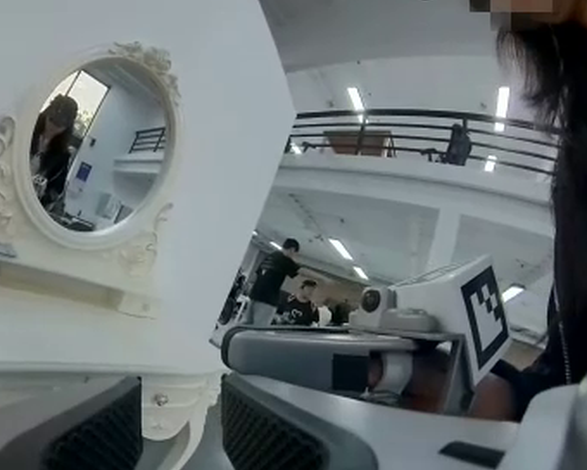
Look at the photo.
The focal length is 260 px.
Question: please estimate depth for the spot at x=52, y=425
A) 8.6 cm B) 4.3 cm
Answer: B)

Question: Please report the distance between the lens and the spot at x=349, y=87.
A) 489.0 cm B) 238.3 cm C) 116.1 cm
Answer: A)

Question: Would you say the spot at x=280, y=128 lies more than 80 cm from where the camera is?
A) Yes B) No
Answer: A)

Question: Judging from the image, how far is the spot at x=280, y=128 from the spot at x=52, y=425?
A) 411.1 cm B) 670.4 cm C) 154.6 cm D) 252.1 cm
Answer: C)

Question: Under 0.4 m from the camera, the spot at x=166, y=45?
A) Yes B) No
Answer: B)

